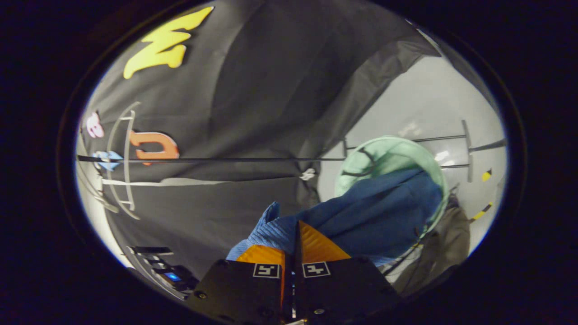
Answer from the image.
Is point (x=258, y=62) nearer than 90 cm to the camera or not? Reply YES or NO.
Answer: YES
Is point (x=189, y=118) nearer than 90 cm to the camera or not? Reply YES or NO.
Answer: YES
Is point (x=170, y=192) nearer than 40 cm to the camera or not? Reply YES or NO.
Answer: NO
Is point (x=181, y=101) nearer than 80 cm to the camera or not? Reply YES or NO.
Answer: YES
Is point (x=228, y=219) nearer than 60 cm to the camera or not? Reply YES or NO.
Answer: NO
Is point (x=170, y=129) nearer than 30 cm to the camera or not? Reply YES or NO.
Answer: NO
